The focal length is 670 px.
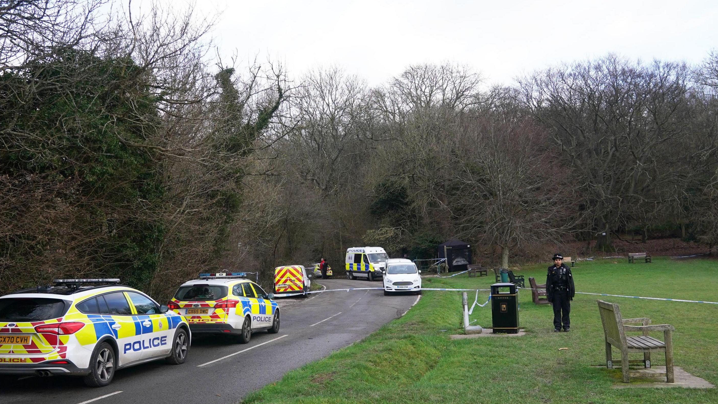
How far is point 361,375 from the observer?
9.64 meters

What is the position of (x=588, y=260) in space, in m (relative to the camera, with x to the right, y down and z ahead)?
(17.51, 4.42, 51.07)

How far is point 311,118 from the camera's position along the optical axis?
59.7 meters

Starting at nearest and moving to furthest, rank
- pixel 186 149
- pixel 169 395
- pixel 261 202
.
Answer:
pixel 169 395 < pixel 186 149 < pixel 261 202

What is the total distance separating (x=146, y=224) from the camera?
17.9 meters

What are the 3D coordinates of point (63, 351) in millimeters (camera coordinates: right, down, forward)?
(-4224, 2133, 9521)

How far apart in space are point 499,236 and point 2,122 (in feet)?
127

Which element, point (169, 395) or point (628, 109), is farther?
point (628, 109)

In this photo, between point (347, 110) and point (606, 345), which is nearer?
point (606, 345)

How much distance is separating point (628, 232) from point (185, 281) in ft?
176

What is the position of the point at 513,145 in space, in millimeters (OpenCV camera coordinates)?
(11556, -4260, 49890)

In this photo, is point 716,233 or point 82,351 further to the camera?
point 716,233

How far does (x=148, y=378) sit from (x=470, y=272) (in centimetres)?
3620

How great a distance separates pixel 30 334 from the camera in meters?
9.50

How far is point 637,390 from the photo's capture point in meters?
8.11

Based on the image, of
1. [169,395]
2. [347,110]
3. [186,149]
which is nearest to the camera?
[169,395]

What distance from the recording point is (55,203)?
13380 mm

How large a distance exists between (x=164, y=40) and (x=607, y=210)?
48.7m

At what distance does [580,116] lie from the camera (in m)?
59.5

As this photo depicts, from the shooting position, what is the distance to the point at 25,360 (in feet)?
31.1

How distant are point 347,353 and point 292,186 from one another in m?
39.5

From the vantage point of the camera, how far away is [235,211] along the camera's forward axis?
25371 millimetres

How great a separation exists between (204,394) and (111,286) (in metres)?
3.06
